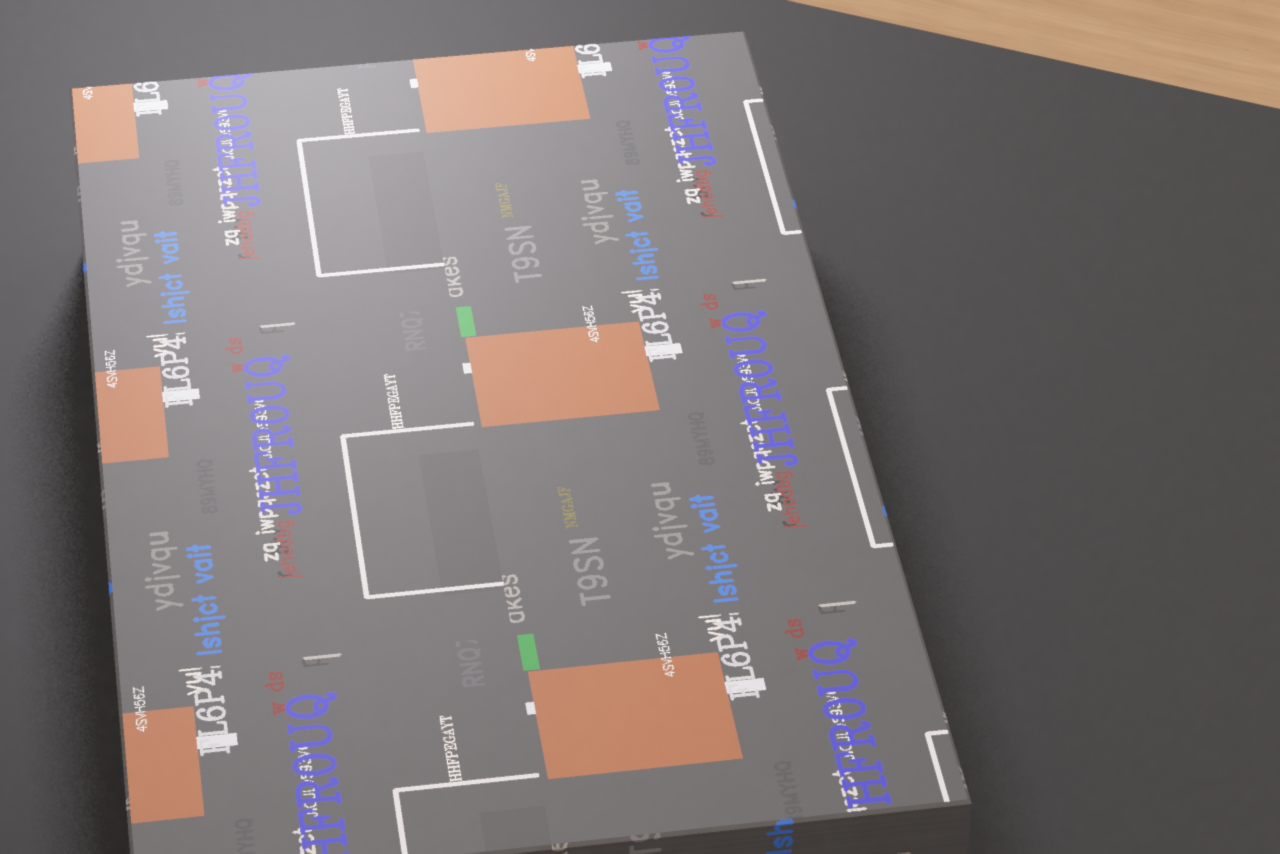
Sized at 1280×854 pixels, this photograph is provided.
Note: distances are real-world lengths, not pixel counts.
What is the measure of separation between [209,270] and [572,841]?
0.221m

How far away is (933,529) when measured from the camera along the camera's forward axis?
3.471ft

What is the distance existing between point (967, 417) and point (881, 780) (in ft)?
0.648

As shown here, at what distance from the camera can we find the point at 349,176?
1.080 metres

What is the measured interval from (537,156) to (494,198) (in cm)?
2.1

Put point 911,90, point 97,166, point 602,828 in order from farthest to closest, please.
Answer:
point 911,90
point 97,166
point 602,828

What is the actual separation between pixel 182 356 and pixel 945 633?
0.204 metres

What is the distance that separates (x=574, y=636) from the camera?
3.113 ft

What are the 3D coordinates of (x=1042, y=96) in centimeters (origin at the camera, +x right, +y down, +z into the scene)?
(11.8, -9.7, 120.0)

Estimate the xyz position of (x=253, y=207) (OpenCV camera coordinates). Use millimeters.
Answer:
(-101, -57, 1070)

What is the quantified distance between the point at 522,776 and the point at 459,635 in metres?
0.048

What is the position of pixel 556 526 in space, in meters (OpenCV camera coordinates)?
(-0.020, 0.024, 0.977)

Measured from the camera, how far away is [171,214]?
1067 mm

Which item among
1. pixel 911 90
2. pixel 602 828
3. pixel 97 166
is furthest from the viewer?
pixel 911 90

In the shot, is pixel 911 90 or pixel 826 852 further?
pixel 911 90

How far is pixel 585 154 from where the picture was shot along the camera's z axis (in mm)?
1088

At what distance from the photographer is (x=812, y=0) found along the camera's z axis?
231.2 centimetres

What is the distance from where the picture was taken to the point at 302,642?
3.107 ft

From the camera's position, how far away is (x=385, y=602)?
957 mm

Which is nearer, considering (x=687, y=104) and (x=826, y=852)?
(x=826, y=852)

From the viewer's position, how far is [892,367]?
1.107 meters

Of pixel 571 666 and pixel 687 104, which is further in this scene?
pixel 687 104

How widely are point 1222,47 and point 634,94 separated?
122.3 centimetres
